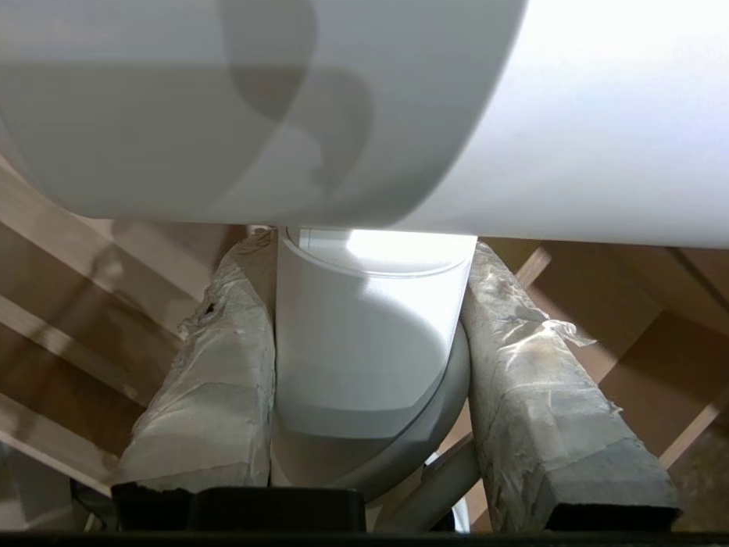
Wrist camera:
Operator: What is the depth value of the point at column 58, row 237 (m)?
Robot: Maybe 0.43 m.
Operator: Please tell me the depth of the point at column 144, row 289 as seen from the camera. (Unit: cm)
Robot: Its depth is about 46 cm.
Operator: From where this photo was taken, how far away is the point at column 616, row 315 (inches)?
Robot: Estimated at 19 in.
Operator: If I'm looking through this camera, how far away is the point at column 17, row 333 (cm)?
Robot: Looks like 33 cm.
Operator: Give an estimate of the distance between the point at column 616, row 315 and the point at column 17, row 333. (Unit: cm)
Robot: About 51 cm apart.
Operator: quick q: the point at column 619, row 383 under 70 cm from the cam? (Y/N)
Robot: Y
